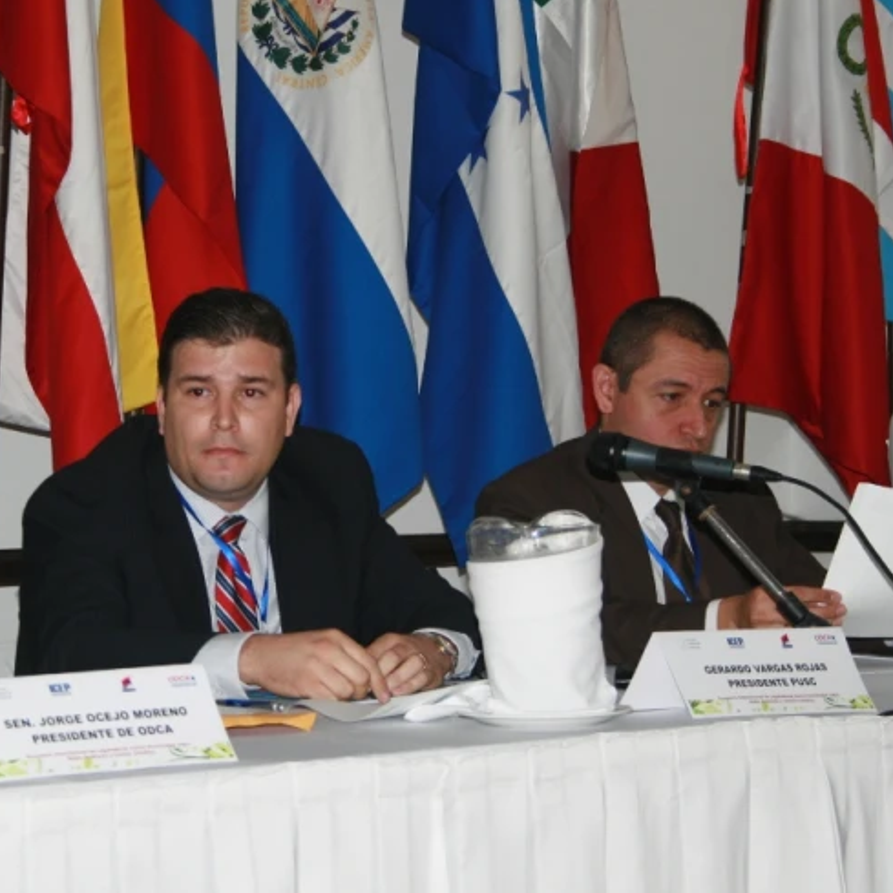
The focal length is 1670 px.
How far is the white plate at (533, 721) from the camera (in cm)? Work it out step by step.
Opposite edges: (459, 716), (629, 708)
True span across the line of sight ≈ 22.5 cm
Span in the image = √((629 − 459)² + (716 − 708)²) = 170 px
Distance from the camera = focal length × true span / span in the image = 1670 × 22.5 / 170 = 221.0 cm
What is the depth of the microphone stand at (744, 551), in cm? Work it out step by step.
Opposite edges: (679, 486), (811, 626)
True span across the line of sight ≈ 28.7 cm
Span in the image = √((811 − 679)² + (626 − 486)²) = 192 px
Distance from the camera = focal length × true span / span in the image = 1670 × 28.7 / 192 = 249.6 cm
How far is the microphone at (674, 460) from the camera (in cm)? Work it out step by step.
Opposite edges: (588, 459), (781, 474)
True span across the line of sight ≈ 27.0 cm
Span in the image = √((781 − 588)² + (474 − 459)²) = 194 px
Distance from the camera = focal length × true span / span in the image = 1670 × 27.0 / 194 = 232.4 cm
